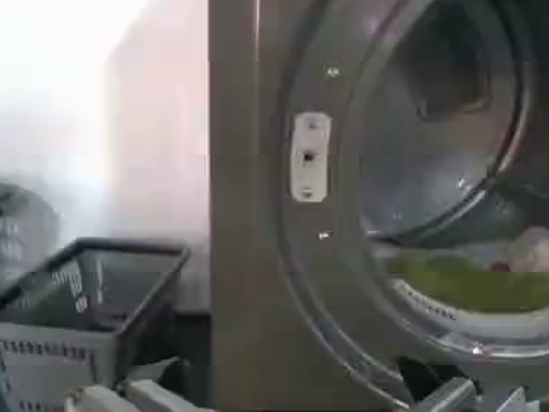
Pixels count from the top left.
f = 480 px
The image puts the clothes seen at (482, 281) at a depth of 86 mm.
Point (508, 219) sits 99 mm from the camera.
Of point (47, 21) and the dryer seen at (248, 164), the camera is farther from point (47, 21).
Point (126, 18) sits 102 mm from the camera.
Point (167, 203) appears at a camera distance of 115 mm.
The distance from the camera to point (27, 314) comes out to 94 mm.
